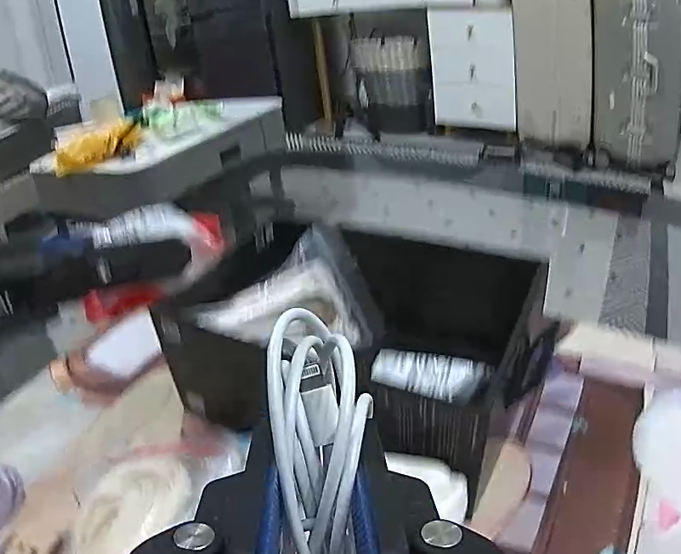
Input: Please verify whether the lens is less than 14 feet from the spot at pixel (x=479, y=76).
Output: yes
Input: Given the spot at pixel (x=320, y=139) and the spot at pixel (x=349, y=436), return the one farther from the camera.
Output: spot at pixel (x=320, y=139)
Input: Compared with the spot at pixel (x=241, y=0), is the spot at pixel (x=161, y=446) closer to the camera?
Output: yes
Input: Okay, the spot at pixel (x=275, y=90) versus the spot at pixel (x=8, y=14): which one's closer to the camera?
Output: spot at pixel (x=275, y=90)
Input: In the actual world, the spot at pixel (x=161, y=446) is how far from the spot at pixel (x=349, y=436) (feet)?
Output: 0.6
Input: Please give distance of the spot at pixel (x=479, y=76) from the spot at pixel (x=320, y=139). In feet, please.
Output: 2.6
